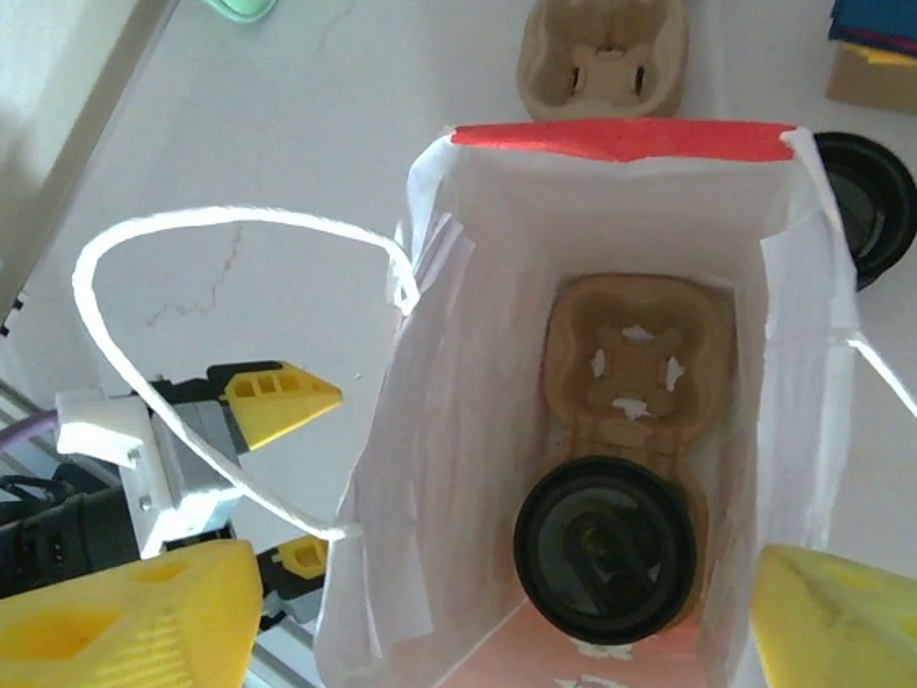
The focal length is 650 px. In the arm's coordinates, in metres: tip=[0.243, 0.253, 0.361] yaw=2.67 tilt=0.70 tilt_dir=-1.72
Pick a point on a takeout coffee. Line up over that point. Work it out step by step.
Takeout coffee: at (608, 544)
Spot straight below the gripper: (628, 503)
Offset right in the picture ≈ -0.011 m
Offset up in the picture ≈ -0.019 m
Picture right, in the arm's axes = (cos(yaw), sin(yaw)) = (cos(2.67), sin(2.67)) = (-0.891, 0.454)
Picture up, in the arm's axes = (-sin(yaw), cos(yaw)) = (-0.454, -0.891)
Move = offset right × picture right + offset up × picture up = -0.011 × (-0.891, 0.454) + (-0.019) × (-0.454, -0.891) = (0.018, 0.012) m
Target = tip + move = (0.243, 0.253) + (0.018, 0.012) = (0.261, 0.265) m
Distance to move = √(0.018² + 0.012²) = 0.022 m
Lined up before the move (within 0.02 m)? 0.022 ≥ 0.02, so no
